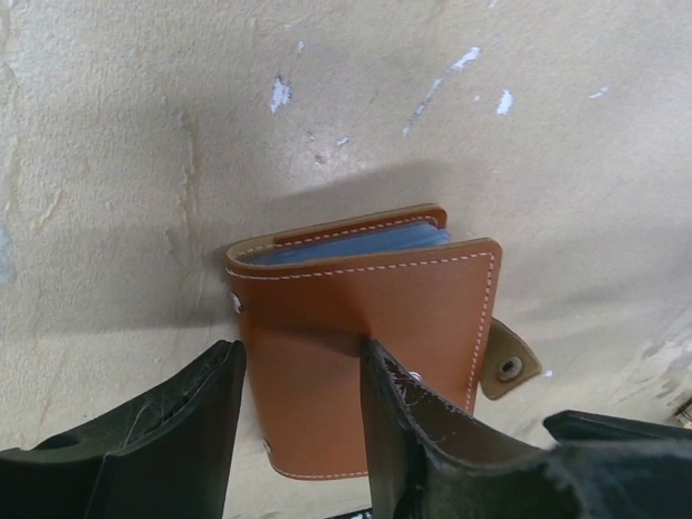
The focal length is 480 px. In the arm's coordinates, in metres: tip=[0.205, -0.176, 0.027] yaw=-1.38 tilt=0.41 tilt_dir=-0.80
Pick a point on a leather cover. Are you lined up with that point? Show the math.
Leather cover: at (411, 297)
Where the gripper would land: (299, 348)
Error right in the picture ≈ 0.032 m
Error up in the picture ≈ 0.017 m
Picture right, in the arm's axes = (cos(yaw), sin(yaw)) = (cos(-1.38), sin(-1.38)) = (0.190, -0.982)
Picture up, in the arm's axes = (-sin(yaw), cos(yaw)) = (0.982, 0.190)
Move = error right × picture right + error up × picture up = 0.032 × (0.190, -0.982) + 0.017 × (0.982, 0.190) = (0.023, -0.028) m
Goal = tip + move = (0.205, -0.176) + (0.023, -0.028) = (0.228, -0.204) m
Length of the move = √(0.023² + (-0.028)²) = 0.036 m
Lined up (within 0.02 m)? 0.036 ≥ 0.02, so no
